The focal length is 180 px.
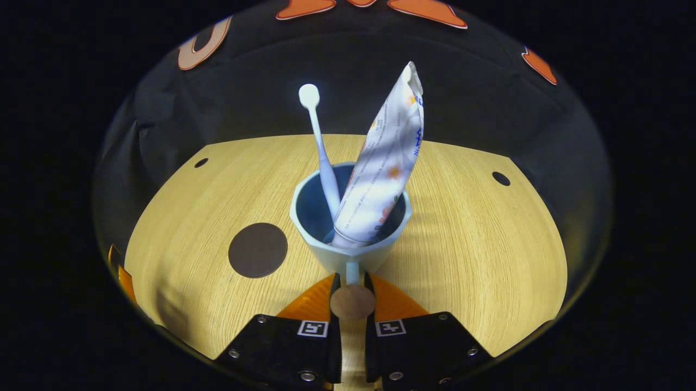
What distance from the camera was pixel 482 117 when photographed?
26.2cm

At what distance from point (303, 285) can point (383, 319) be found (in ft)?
0.377

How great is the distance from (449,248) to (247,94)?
0.520m

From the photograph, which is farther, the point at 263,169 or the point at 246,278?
the point at 263,169

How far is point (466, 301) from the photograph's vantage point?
4.95 inches

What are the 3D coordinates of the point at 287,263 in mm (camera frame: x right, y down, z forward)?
(-69, 79, 173)

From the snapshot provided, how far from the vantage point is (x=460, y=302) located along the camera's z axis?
0.127 meters

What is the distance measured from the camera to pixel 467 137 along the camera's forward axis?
32.7cm

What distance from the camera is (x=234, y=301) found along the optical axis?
0.429 feet

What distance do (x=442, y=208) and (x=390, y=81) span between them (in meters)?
0.285

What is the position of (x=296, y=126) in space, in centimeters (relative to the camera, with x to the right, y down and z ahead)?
(-13.3, -21.0, 38.2)

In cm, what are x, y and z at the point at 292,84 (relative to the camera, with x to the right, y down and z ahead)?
(-12.3, -28.2, 27.4)

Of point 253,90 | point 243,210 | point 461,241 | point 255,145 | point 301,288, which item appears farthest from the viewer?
point 255,145

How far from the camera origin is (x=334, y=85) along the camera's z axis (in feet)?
0.911

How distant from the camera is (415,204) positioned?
0.748 feet

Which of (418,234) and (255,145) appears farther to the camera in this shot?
(255,145)

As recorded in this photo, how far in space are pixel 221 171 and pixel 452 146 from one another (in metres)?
0.539

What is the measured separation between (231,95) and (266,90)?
11.0 cm

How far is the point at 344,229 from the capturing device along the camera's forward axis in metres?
0.114

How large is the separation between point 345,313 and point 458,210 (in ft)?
0.712

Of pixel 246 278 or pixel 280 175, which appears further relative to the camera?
pixel 280 175

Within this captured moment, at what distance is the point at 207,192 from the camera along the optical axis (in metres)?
0.251

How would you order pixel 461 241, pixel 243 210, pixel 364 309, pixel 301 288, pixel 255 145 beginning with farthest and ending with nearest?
pixel 255 145 > pixel 243 210 > pixel 461 241 > pixel 301 288 > pixel 364 309
